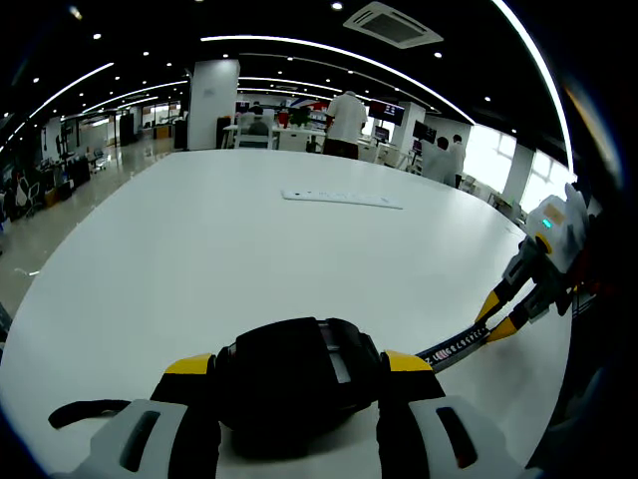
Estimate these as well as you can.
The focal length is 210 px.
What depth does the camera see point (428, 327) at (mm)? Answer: Roughly 189 mm
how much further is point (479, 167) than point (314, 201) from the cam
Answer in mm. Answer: Roughly 3428 mm
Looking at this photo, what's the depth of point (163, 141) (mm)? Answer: Roughly 3799 mm
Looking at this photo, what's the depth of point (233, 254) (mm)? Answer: Roughly 238 mm
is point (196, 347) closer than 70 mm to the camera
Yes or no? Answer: No
